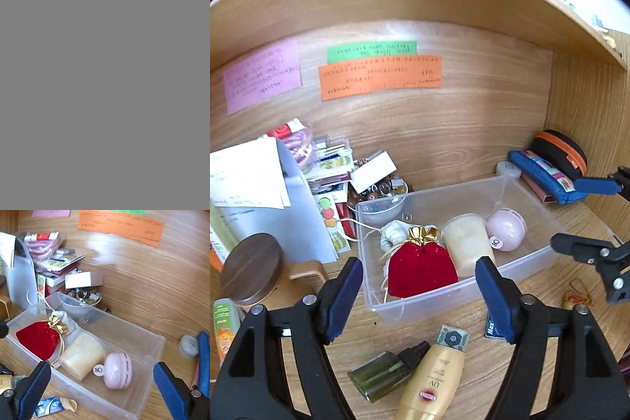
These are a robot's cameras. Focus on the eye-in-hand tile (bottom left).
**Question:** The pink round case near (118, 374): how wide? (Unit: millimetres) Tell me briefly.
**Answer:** The breadth of the pink round case near (118, 374) is about 55 mm.

